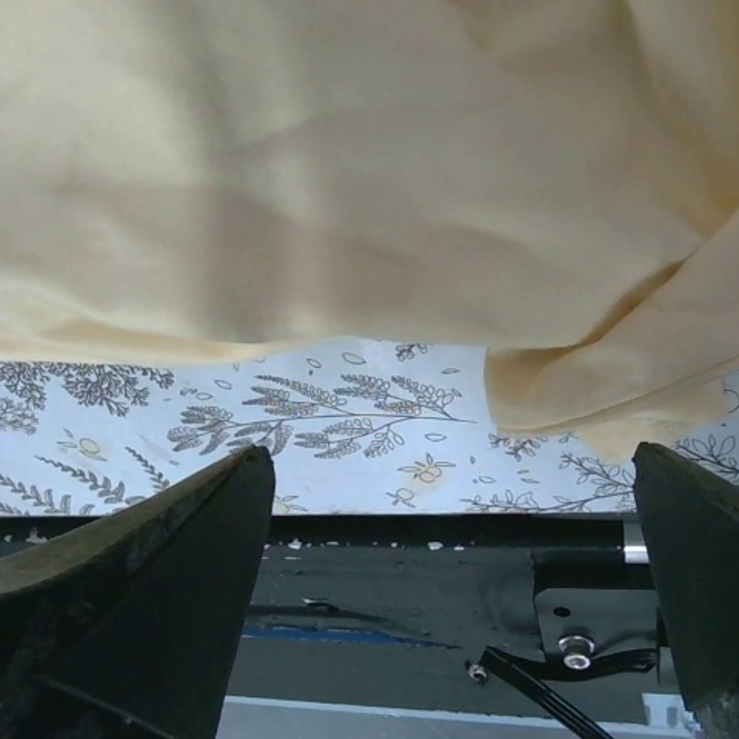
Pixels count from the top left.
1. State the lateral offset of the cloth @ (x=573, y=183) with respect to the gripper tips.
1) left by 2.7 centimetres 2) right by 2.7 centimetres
2
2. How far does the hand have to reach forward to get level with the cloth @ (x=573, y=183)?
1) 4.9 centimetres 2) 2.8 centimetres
1
